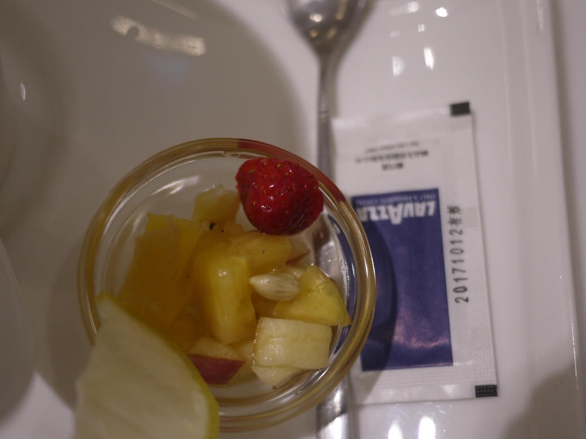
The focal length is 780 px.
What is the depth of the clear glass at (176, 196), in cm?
22.6
